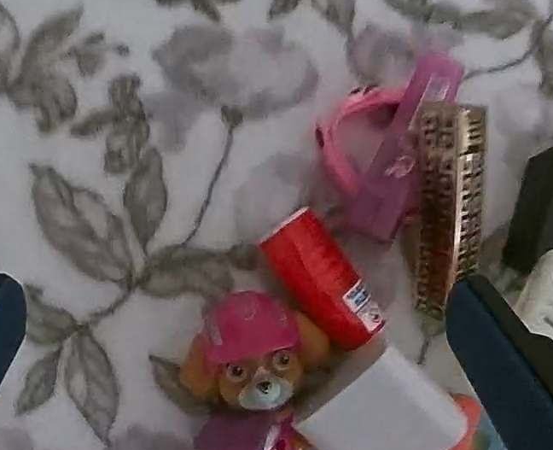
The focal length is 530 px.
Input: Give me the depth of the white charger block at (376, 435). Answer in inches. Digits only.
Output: 6.0
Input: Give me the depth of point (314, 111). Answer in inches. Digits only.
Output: 8.3
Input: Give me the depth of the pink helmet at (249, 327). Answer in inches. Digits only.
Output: 6.3
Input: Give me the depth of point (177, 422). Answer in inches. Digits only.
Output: 7.1
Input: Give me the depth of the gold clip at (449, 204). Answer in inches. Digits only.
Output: 6.8
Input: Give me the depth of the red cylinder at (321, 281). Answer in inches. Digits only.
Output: 7.0
